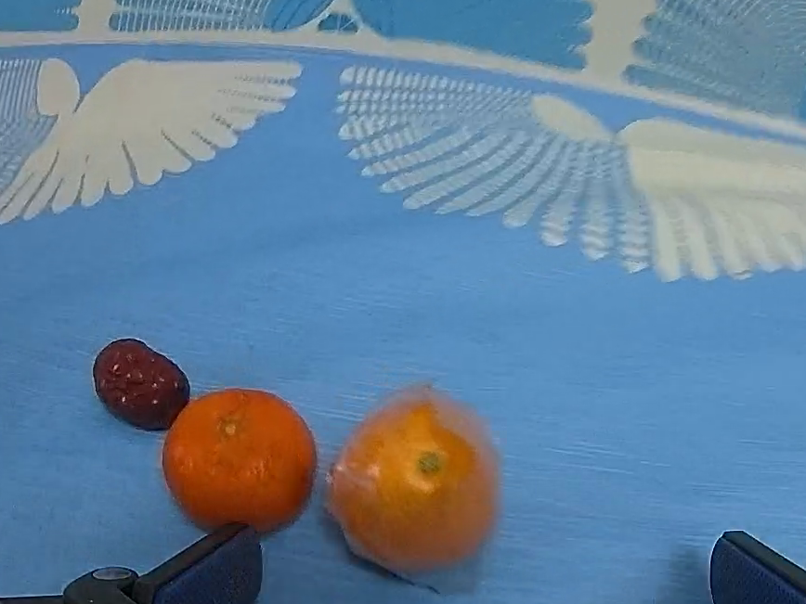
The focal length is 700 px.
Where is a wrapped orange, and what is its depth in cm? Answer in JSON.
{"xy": [416, 479], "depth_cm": 13.7}
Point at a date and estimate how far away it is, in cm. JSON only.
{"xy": [140, 384], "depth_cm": 17.4}
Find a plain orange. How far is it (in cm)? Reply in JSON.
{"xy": [240, 458], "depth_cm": 14.9}
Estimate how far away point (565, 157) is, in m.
0.305
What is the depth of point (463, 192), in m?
0.277
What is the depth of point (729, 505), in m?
0.171
